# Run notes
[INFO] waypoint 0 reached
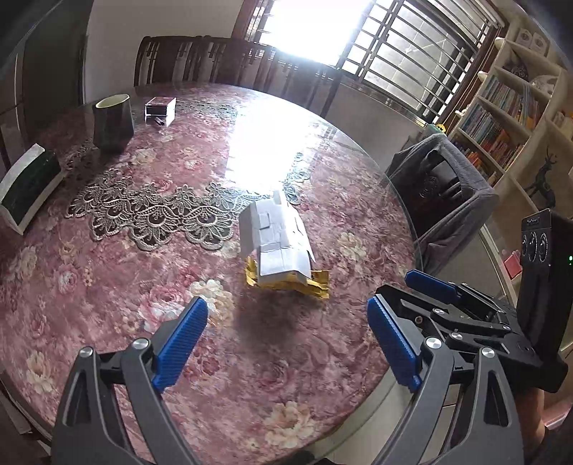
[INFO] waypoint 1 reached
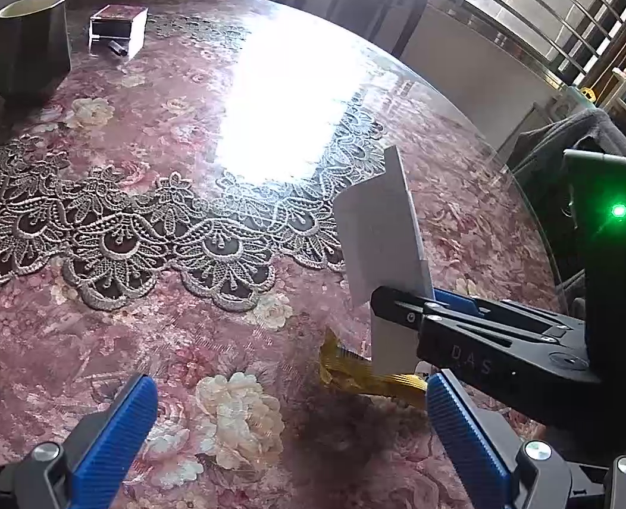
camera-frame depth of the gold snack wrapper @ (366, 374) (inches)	9
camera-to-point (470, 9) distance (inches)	42
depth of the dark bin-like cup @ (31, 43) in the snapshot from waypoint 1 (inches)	9
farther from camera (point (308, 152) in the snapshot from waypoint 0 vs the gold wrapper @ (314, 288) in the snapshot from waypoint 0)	point (308, 152) in the snapshot from waypoint 0
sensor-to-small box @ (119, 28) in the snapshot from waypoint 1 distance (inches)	16
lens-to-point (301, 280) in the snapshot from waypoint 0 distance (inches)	10
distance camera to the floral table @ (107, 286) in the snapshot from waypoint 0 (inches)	8
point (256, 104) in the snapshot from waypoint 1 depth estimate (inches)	16
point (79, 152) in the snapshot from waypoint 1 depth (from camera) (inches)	11
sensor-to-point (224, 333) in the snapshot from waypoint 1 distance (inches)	9
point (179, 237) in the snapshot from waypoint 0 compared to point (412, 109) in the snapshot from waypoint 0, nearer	point (179, 237) in the snapshot from waypoint 0
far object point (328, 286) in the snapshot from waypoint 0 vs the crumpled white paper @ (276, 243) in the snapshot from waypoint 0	point (328, 286) in the snapshot from waypoint 0
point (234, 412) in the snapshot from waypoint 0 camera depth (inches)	7
